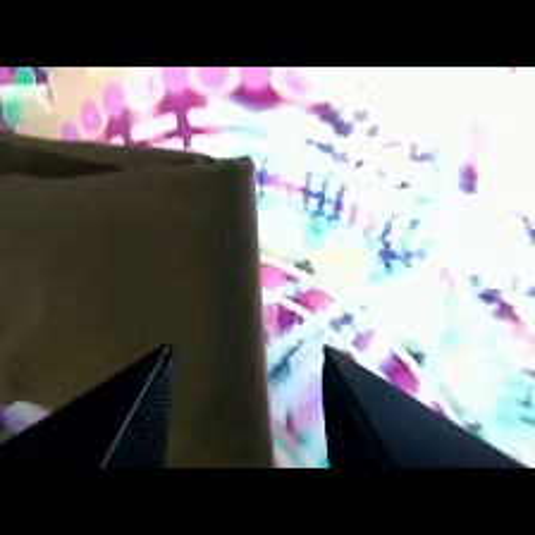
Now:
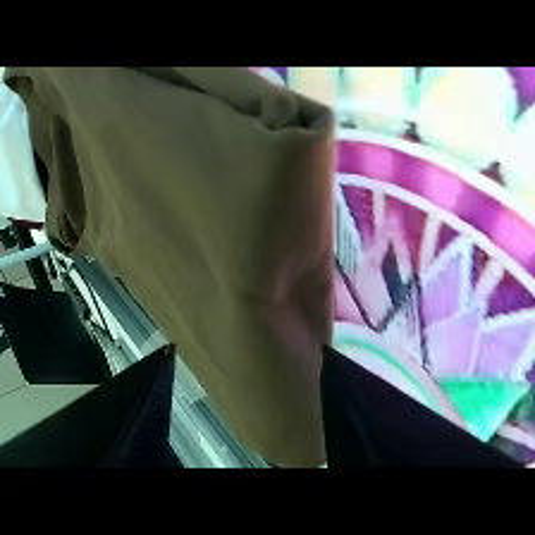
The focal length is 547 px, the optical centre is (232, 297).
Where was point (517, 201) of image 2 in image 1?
[325, 283]
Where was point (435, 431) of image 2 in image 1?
on the gripper
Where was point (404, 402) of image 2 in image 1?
on the gripper
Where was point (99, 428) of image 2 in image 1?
on the gripper
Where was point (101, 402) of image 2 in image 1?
on the gripper
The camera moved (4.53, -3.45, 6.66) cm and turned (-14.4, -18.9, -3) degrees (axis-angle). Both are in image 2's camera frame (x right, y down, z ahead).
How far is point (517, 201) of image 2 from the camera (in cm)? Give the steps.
Match in image 1: (325, 283)
Lens distortion: small
Without the rotation = (325, 283) rotated by (14.4, 18.9, 3) degrees = (544, 141)
Parallax in y = 141 − 201 = -60 px
Pixels from centre = 141 − 297 = -156 px
Depth = (focal length × move down − pixels from centre × move ahead) / parallax = (547 × (-3.45) − (-156) × 6.66) / (-60) = (-1887.15 − (-1038.96)) / (-60) = -848.19 / (-60) = 14.1 cm
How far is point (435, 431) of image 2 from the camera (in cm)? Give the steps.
Match in image 1: it moves with the camera, so can't triangulate
Depth by eye ≈ 11.1 cm
